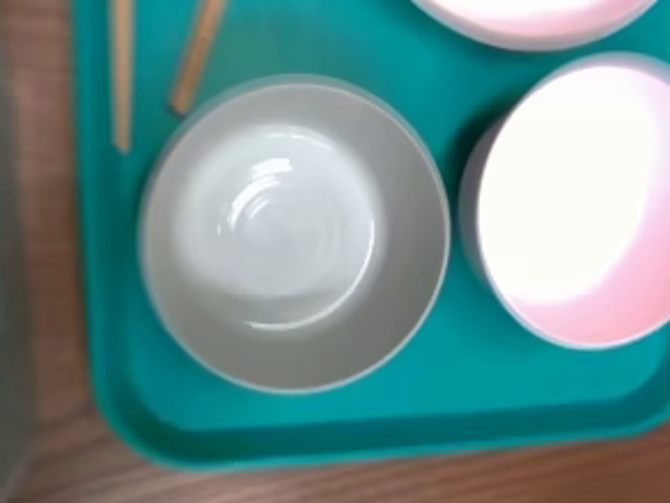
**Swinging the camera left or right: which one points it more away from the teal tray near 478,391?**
left

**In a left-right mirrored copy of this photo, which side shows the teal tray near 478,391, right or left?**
left

